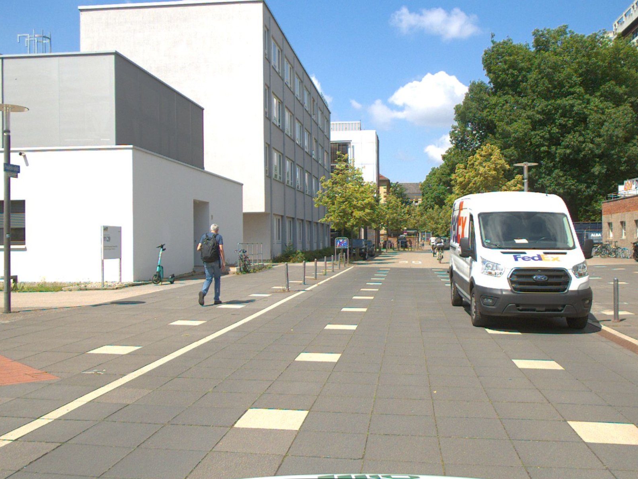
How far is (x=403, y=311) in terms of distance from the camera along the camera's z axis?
1383 cm

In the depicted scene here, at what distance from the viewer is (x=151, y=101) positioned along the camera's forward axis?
27.4 meters

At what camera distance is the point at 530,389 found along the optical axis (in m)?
6.50

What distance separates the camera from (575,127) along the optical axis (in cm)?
5480

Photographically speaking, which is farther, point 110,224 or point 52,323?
point 110,224

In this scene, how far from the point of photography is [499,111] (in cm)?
5779

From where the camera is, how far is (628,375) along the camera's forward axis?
23.7ft

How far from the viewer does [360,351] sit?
8.83 metres

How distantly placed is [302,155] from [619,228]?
2600 cm

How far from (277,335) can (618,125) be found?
1993 inches

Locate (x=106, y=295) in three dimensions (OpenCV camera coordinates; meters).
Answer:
(-5.58, 1.40, 17.09)

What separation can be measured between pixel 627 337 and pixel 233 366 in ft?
20.8

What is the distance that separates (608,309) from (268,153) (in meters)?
31.0

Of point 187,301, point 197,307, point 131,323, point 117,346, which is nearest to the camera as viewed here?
point 117,346

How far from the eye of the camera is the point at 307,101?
5940 centimetres

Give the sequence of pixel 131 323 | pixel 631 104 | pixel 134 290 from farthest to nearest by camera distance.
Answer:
pixel 631 104 → pixel 134 290 → pixel 131 323

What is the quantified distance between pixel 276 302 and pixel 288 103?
35.8 m

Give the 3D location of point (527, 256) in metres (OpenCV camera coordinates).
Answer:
(3.54, 0.28, 10.84)

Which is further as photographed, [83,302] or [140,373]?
[83,302]

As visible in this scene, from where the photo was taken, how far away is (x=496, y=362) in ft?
26.3

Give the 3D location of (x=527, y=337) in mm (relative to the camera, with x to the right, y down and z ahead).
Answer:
(3301, 1483, 10121)

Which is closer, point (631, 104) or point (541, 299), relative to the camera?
point (541, 299)

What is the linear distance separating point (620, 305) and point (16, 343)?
1223cm
